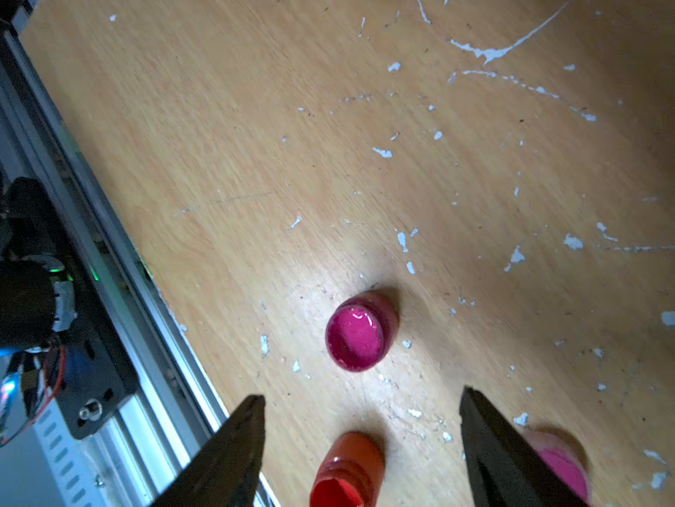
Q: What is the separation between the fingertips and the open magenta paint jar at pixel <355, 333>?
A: roughly 4.8 centimetres
